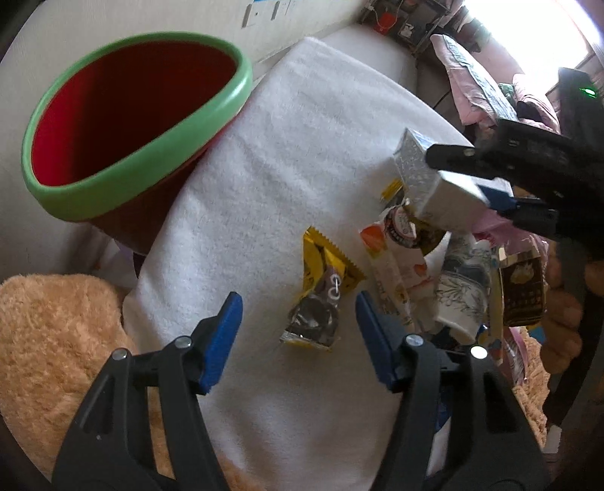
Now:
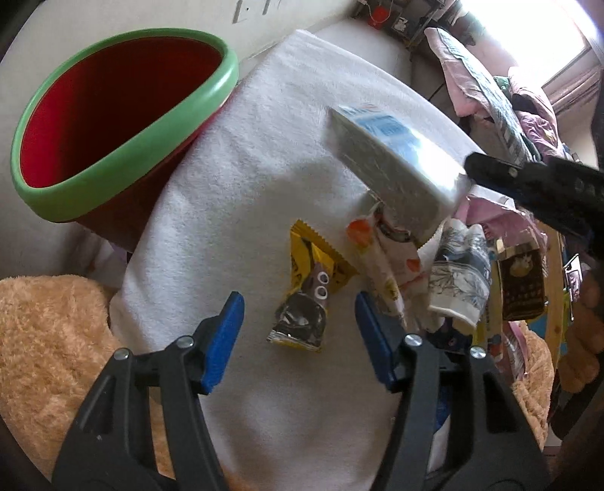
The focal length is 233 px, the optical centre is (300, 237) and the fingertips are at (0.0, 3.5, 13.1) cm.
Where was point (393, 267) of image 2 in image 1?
[401, 271]
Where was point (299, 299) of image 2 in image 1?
[310, 302]
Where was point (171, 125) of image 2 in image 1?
[187, 132]
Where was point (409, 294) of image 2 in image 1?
[413, 297]
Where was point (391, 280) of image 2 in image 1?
[401, 283]
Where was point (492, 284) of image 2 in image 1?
[493, 292]
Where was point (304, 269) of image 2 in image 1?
[316, 273]
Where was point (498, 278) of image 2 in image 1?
[499, 285]
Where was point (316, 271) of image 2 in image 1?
[329, 274]
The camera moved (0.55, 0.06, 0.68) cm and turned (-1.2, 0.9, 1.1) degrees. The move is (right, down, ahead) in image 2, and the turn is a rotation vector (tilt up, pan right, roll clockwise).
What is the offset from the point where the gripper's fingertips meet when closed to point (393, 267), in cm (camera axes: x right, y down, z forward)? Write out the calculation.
In image 1: (401, 271)
Lens distortion: small
Corrected for the turn = (401, 271) rotated by (1.2, -0.9, -1.1) degrees = (397, 264)
Parallax in x = 397 - 393 = 4 px, too small to triangulate
Estimated depth ~ 14.4 cm
Right of the camera ~ 6.1 cm
Down from the camera ~ 1.9 cm
Offset = (right, down, depth) - fingertips = (6.1, 1.9, 14.4) - (0.0, 3.5, 13.1) = (6.1, -1.6, 1.3) cm
Between the fingers? no
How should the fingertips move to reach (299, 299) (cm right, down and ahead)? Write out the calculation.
In image 1: (310, 302)
Lens distortion: small
Corrected for the turn = (310, 302) rotated by (1.2, -0.9, -1.1) degrees = (307, 297)
Parallax in x = 307 - 299 = 8 px, too small to triangulate
Estimated depth ~ 12.5 cm
Right of the camera = (x - centre x) * depth / focal length = (299 - 300) * 12.5 / 233 = -0.1 cm
Down from the camera = (y - centre y) * depth / focal length = (299 - 237) * 12.5 / 233 = 3.3 cm
Offset = (right, down, depth) - fingertips = (-0.1, 3.3, 12.5) - (0.0, 3.5, 13.1) = (-0.1, -0.2, -0.6) cm
Between the fingers? yes
